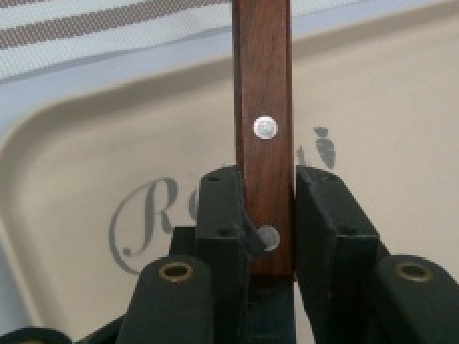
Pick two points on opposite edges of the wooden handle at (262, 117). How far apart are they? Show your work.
Real span ≈ 1.2 cm
Edge pixels: (236, 118), (291, 117)
Span in pixels = sqrt((291 - 236)^2 + (118 - 117)^2) = 55 px
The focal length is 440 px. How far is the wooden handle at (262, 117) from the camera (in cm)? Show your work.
Depth = focal length * real span / span in pixels = 440 * 1.2 / 55 = 9.6 cm
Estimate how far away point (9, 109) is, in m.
0.159
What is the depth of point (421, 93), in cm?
21.3
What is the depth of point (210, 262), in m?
0.077
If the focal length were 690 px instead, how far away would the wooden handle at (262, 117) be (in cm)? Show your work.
Depth = focal length * real span / span in pixels = 690 * 1.2 / 55 = 15.1 cm
